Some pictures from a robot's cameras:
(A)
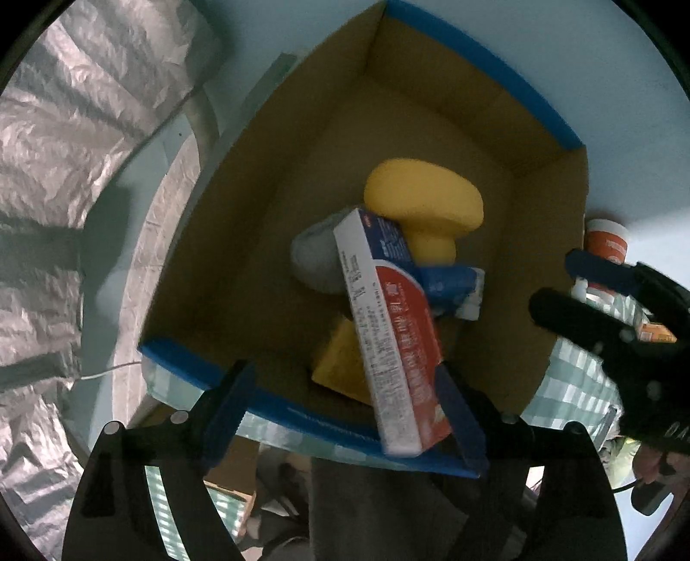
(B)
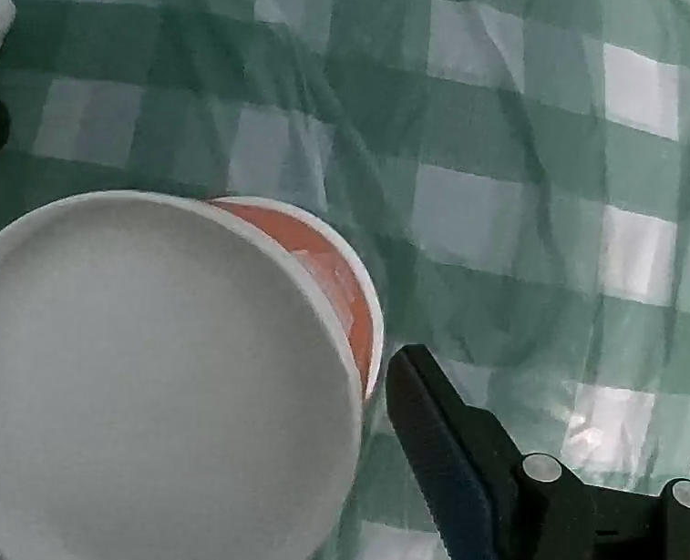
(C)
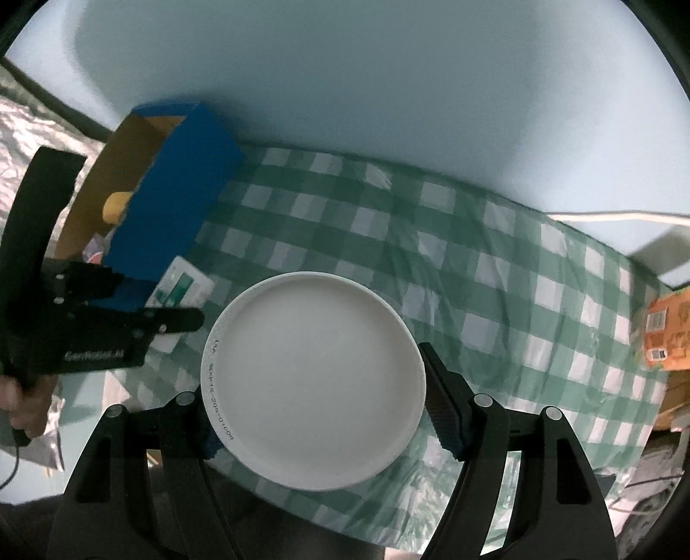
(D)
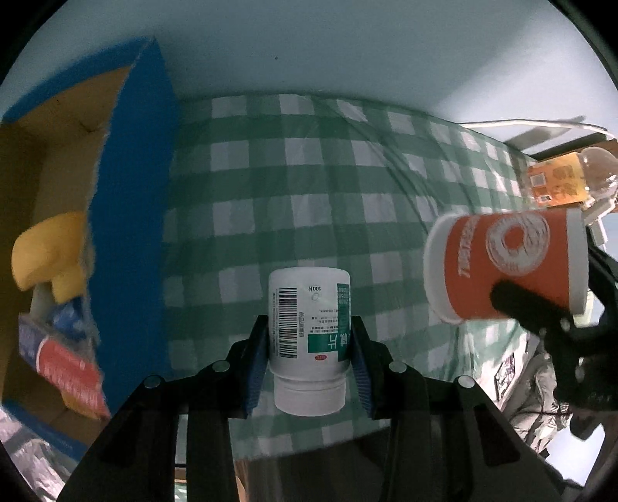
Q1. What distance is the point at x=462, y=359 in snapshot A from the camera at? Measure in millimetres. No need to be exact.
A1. about 220 millimetres

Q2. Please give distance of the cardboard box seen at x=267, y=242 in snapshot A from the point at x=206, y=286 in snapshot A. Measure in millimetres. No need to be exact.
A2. about 66 millimetres

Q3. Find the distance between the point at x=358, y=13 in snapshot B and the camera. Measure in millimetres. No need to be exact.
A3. about 178 millimetres

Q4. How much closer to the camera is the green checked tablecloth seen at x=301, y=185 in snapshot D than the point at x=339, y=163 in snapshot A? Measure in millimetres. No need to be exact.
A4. 36 millimetres

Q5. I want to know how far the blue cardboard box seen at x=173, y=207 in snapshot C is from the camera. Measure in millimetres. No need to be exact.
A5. about 249 millimetres

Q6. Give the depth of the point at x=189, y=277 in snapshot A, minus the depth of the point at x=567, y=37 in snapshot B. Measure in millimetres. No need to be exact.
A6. -51 millimetres

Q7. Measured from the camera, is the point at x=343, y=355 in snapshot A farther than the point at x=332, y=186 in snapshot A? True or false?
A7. false

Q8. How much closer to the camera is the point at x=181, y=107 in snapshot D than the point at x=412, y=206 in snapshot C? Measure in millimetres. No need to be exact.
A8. 93 millimetres

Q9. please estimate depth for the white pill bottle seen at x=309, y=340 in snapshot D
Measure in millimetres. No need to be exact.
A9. about 93 millimetres

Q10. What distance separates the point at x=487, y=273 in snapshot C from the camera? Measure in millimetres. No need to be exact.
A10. about 225 millimetres

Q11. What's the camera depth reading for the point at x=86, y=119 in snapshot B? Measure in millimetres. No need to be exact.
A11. about 176 millimetres

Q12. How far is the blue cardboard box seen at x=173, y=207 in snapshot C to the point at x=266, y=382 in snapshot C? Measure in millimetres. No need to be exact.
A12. about 265 millimetres

